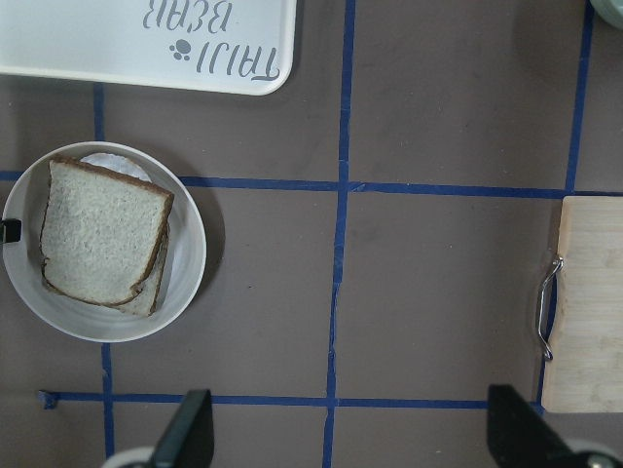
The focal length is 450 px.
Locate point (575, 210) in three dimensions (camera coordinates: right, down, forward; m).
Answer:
(0.270, -0.025, 0.465)

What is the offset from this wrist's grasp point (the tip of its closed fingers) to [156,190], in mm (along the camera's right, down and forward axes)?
(-157, -98, 258)

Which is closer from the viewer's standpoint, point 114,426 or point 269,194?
point 269,194

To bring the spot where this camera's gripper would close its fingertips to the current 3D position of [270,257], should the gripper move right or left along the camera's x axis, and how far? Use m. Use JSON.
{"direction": "left", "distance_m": 0.057}

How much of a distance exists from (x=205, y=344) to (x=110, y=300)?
10.8cm

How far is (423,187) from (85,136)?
347 mm

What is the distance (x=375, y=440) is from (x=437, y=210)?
0.879 feet

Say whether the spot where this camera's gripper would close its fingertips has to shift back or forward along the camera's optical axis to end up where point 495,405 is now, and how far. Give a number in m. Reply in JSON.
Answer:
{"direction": "back", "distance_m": 0.022}

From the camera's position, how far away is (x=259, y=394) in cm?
50.0

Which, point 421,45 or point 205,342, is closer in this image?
point 421,45

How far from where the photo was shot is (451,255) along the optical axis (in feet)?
1.576

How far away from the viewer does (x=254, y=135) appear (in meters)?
0.456

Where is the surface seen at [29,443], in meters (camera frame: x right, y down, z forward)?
(-0.318, 0.234, 0.503)

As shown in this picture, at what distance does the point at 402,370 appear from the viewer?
0.500 metres

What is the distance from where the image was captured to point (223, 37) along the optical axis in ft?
1.440

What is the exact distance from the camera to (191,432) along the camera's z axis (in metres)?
0.122

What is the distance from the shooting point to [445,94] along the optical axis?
17.86 inches

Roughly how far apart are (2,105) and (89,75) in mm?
94

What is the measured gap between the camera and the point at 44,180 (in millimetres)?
445

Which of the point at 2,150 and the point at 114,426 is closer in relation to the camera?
the point at 2,150

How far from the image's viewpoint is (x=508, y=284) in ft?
1.597

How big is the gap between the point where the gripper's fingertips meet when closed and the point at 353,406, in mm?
372

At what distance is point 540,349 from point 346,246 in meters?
0.246

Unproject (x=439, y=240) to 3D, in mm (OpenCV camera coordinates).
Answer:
(133, 7, 477)

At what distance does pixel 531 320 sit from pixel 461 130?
0.220 meters
